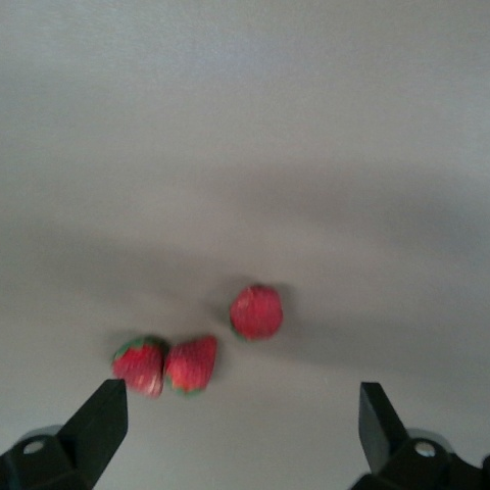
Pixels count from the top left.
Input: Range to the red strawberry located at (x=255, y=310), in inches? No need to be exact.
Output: about 9 inches
